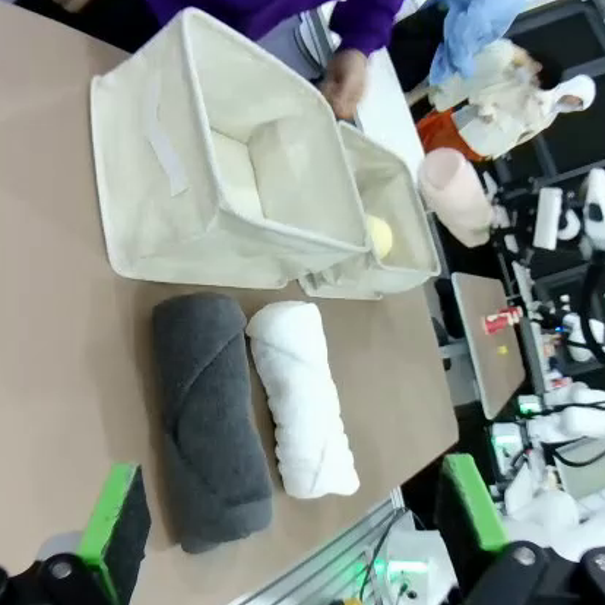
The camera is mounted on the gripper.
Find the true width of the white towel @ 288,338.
0.071 m
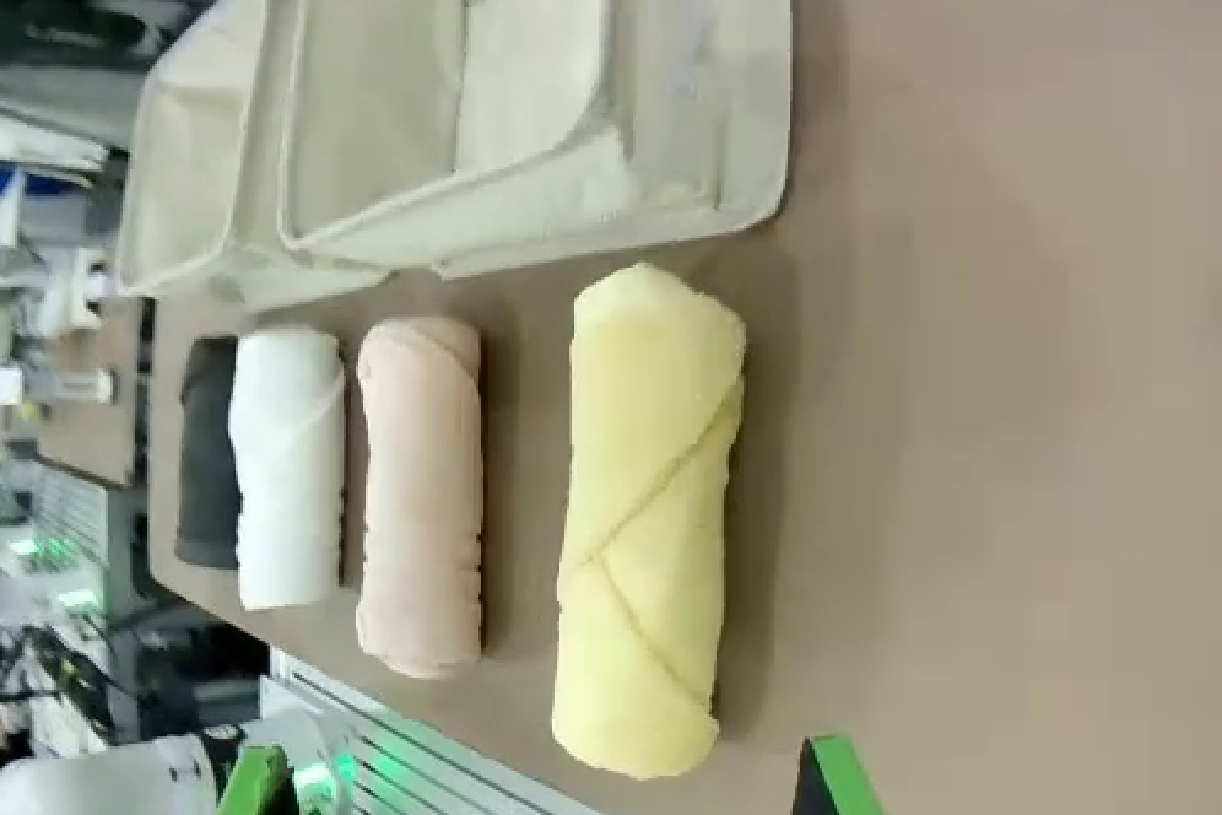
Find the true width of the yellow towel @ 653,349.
0.069 m
